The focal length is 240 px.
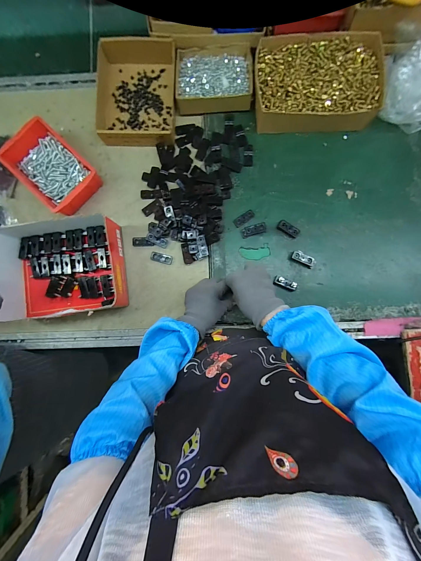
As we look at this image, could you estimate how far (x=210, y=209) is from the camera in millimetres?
549

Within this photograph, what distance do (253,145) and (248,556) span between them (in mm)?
649

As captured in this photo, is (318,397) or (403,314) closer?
(318,397)

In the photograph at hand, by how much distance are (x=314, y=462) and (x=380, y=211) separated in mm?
576

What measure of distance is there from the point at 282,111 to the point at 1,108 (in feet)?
2.312

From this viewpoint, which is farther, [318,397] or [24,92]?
[24,92]

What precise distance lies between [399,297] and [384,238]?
139mm

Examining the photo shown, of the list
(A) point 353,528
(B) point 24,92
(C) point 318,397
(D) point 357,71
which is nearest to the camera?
(A) point 353,528

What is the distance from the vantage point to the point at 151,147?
57.4 centimetres

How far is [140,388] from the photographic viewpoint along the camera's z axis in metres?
0.340

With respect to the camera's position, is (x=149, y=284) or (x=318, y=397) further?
(x=149, y=284)

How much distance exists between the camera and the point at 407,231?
0.547 metres

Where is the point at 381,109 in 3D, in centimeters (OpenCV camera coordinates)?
(36.8, -36.9, 50.9)

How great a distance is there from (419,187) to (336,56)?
1.130ft

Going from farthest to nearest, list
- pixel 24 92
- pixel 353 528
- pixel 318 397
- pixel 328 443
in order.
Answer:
1. pixel 24 92
2. pixel 318 397
3. pixel 328 443
4. pixel 353 528

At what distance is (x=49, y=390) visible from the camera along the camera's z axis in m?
0.536

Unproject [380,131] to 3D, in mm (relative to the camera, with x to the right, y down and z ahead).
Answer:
(395, -346, 549)

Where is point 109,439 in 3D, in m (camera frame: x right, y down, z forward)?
(-0.120, 0.189, 0.280)

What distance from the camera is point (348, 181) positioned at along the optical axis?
0.558 metres

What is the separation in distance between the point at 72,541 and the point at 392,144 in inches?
32.45

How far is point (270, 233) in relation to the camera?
1.818 feet

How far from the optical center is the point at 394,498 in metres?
0.173

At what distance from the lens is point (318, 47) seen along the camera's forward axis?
0.513 m
